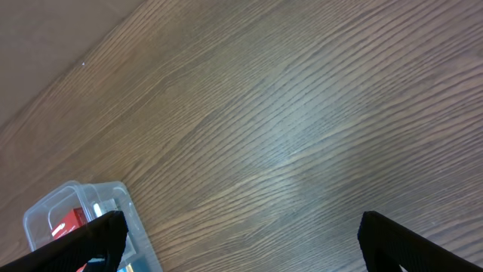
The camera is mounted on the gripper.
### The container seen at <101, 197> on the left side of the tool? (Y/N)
Y

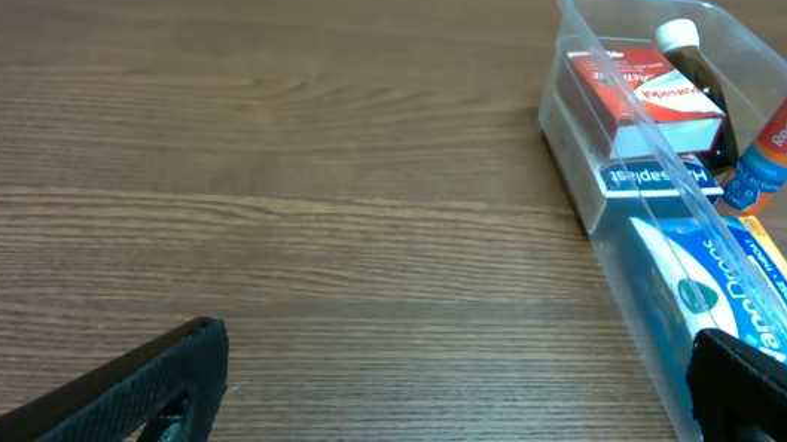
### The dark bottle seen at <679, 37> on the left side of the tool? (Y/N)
N

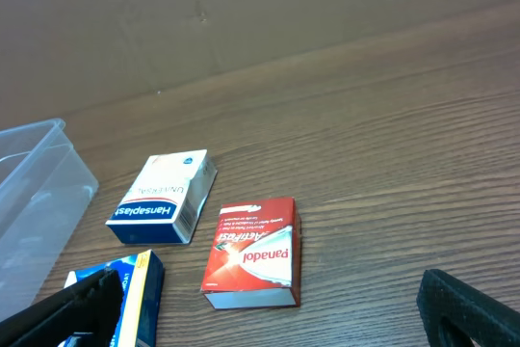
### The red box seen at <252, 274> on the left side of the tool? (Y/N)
Y

